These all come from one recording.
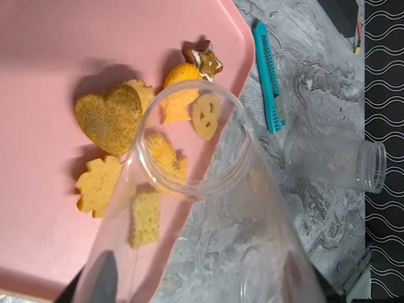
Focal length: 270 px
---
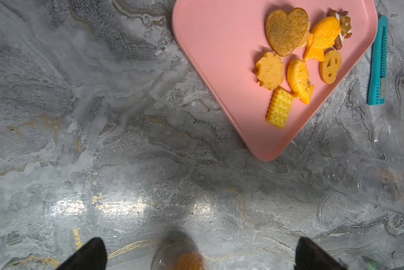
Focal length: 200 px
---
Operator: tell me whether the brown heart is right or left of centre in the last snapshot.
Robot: right
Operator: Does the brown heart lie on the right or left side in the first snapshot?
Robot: left
